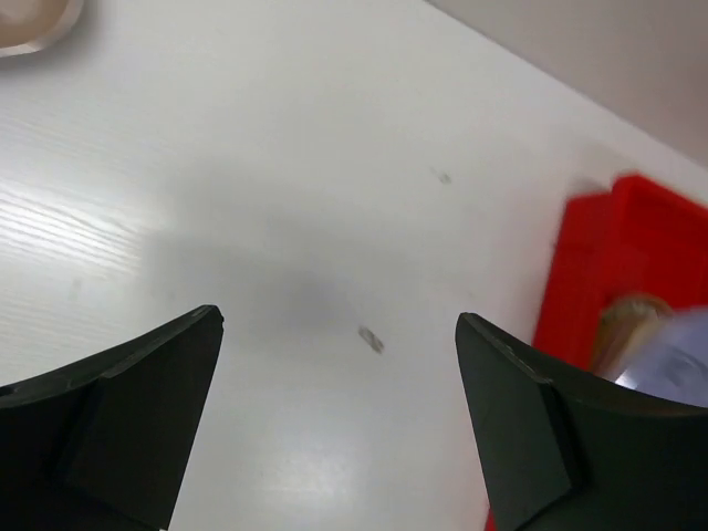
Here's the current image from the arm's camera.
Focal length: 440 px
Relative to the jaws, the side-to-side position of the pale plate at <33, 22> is 7.9 inches left.
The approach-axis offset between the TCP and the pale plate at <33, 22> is 8.4 inches.
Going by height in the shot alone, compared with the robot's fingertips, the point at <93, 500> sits lower.
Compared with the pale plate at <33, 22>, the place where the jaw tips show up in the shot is lower.
